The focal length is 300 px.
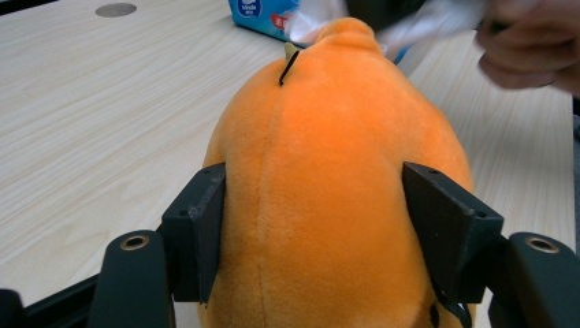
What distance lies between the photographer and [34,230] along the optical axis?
0.171m

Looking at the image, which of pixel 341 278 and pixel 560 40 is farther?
pixel 560 40

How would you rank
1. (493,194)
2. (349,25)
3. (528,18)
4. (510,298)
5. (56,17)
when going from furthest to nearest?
1. (56,17)
2. (493,194)
3. (528,18)
4. (349,25)
5. (510,298)

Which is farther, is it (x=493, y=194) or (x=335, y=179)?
(x=493, y=194)

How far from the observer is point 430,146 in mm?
95

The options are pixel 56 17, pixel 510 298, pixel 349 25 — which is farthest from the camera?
pixel 56 17

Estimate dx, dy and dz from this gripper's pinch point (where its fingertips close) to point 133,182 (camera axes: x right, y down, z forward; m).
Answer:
(-0.114, 0.005, 0.084)

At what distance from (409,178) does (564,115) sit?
0.942 ft

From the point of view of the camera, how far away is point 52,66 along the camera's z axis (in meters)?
0.289

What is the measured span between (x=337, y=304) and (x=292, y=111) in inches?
1.93

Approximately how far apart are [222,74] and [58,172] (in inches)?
6.25

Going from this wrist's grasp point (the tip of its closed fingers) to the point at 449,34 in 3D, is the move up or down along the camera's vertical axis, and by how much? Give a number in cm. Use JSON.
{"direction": "up", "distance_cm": 6.5}

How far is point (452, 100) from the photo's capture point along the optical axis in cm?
27.6

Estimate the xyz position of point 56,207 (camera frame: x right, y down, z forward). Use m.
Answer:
(-0.144, 0.026, 0.182)

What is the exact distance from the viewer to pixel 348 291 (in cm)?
6.4

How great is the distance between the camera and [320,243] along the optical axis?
68 millimetres

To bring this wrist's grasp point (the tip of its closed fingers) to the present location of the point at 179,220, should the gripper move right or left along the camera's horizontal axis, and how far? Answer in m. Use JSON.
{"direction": "left", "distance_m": 0.034}

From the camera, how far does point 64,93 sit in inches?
10.23

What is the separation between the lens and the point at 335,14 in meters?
0.129

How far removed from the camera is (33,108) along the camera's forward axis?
24.5 centimetres

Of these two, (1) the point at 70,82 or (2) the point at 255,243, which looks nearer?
(2) the point at 255,243

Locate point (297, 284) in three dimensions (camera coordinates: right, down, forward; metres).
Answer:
(0.002, 0.026, 0.065)

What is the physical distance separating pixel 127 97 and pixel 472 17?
0.847 feet

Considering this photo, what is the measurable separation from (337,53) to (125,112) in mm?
212

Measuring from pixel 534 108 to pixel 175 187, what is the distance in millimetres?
320

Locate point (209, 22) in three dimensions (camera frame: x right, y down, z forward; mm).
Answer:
(-100, -178, 370)

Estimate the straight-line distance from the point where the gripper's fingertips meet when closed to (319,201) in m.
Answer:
0.042
